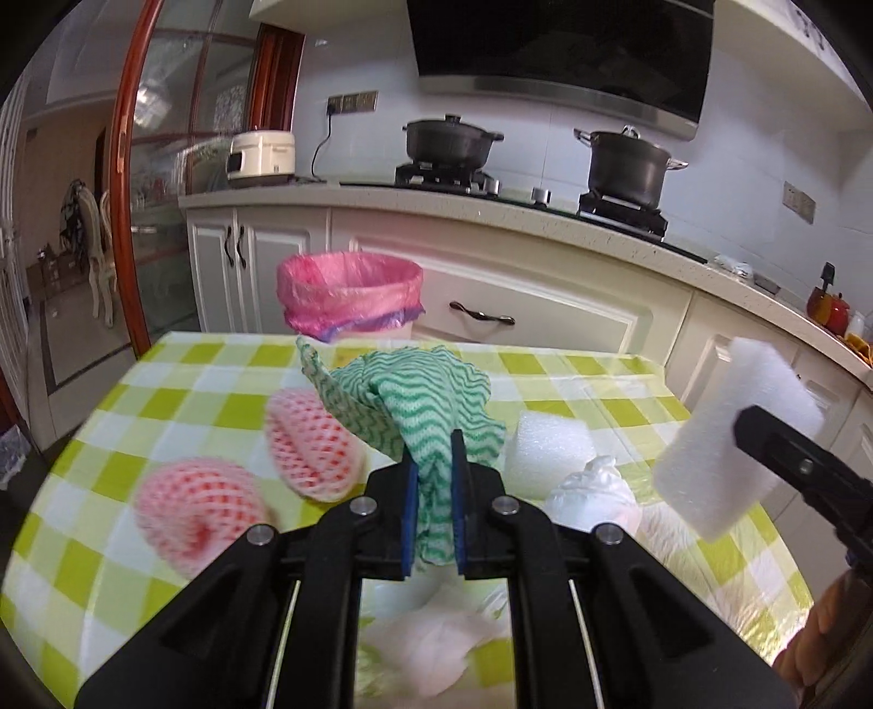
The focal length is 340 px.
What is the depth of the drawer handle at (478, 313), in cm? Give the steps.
Physical span: about 13.2 cm
Edges: (449, 305), (515, 324)
Apparent span = sqrt((515 - 449)^2 + (324 - 305)^2) = 69 px
Depth = focal length * physical span / apparent span = 340 * 13.2 / 69 = 65.0 cm
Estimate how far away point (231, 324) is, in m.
1.02
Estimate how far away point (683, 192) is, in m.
0.76
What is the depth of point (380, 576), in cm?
6.3
